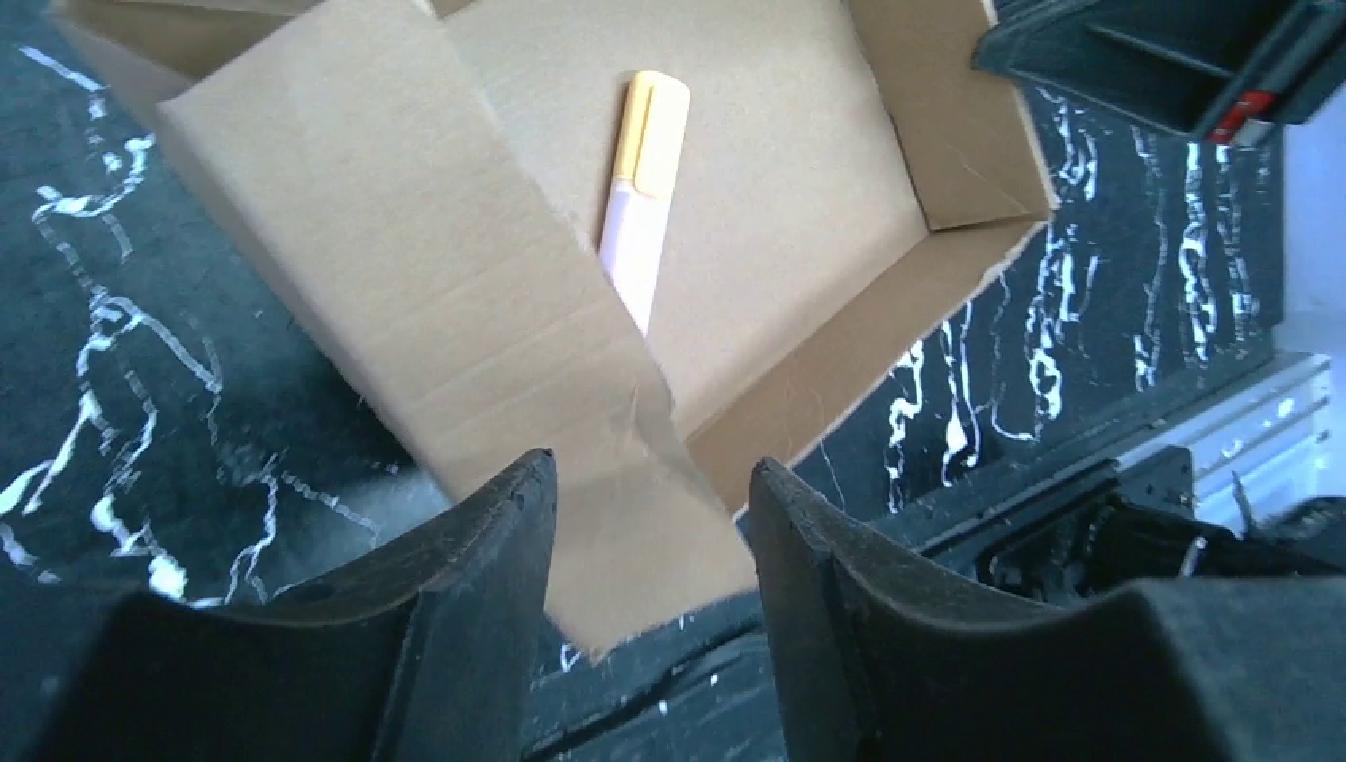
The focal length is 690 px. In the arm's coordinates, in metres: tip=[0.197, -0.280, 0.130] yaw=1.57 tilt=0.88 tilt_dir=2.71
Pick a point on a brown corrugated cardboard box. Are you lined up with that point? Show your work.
Brown corrugated cardboard box: at (384, 127)
Spot straight below the gripper: (591, 443)
Error right in the image ≈ -0.048 m
Error up in the image ≈ 0.074 m
Image right, in the arm's axes = (cos(yaw), sin(yaw)) = (cos(1.57), sin(1.57)) = (0.001, 1.000)
Image up, in the arm's axes = (-sin(yaw), cos(yaw)) = (-1.000, 0.001)
Move = error right * image right + error up * image up = -0.048 * (0.001, 1.000) + 0.074 * (-1.000, 0.001) = (-0.074, -0.048) m
Target = tip + move = (0.197, -0.280) + (-0.074, -0.048) = (0.123, -0.328) m
Distance to move = sqrt((-0.074)^2 + (-0.048)^2) = 0.088 m
Lined up (within 0.02 m)? 0.088 >= 0.02, so no
